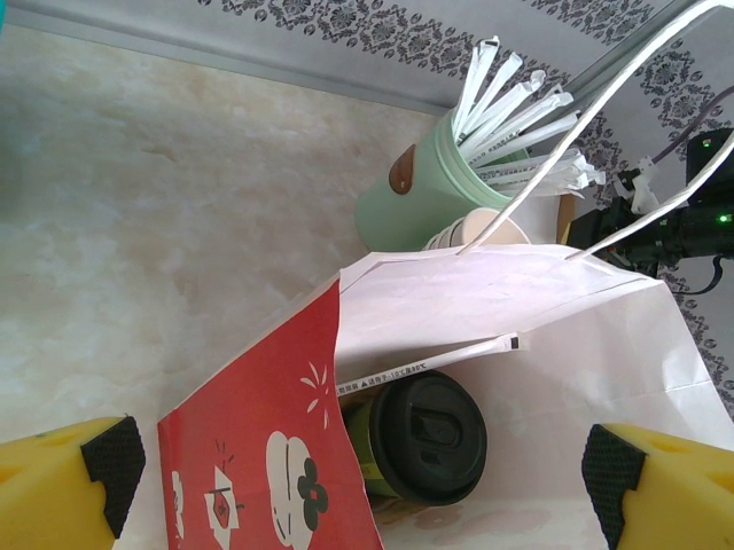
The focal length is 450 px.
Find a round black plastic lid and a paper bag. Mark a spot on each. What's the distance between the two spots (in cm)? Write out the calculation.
Round black plastic lid: at (427, 424), depth ≈ 28.8 cm
Paper bag: at (610, 355), depth ≈ 26.2 cm
Difference across the image ≈ 11.4 cm
Depth difference = 28.8 - 26.2 = 2.6 cm
Total distance = √(difference across the image² + depth difference²) = √(11.4² + 2.6²) = 11.7 cm
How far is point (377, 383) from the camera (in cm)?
30.1
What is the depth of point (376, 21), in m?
0.527
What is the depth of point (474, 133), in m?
0.432
